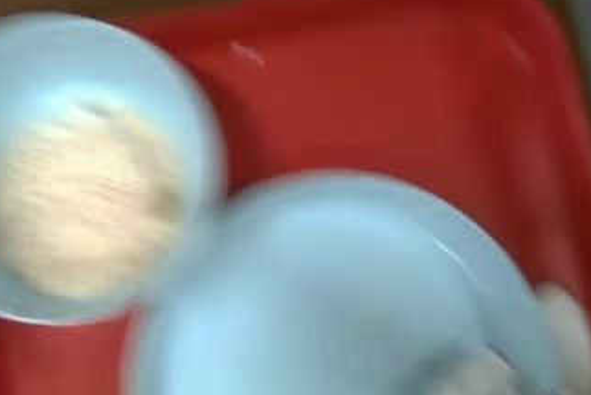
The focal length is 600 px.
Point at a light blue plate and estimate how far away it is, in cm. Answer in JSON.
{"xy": [349, 283], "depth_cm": 27.7}
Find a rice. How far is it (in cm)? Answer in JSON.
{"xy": [85, 186], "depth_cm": 26.1}
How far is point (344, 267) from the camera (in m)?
0.28
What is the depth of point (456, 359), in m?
0.28
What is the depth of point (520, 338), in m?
0.27
